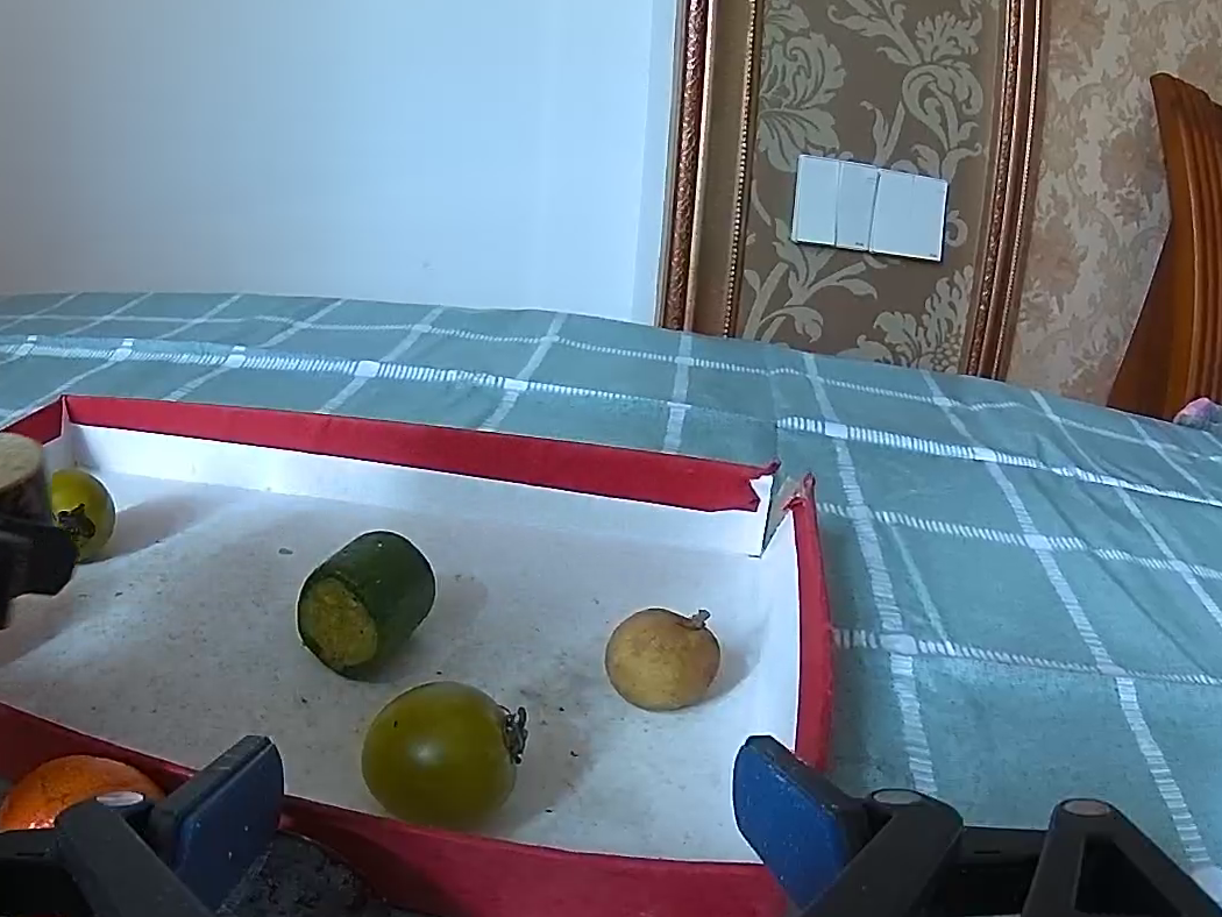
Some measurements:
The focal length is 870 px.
Prompt: How broad is the small brown round fruit located at (663, 658), in metres?
Response: 0.030 meters, roughly.

Prompt: Range to the small brown round fruit located at (663, 658), in metres?
Response: The camera is 0.223 meters from the small brown round fruit located at (663, 658).

Prompt: Give an estimate of the distance between the small brown round fruit located at (663, 658) and the green tomato located at (443, 746). (Unit: metres)
Response: Around 0.070 meters, point to point.

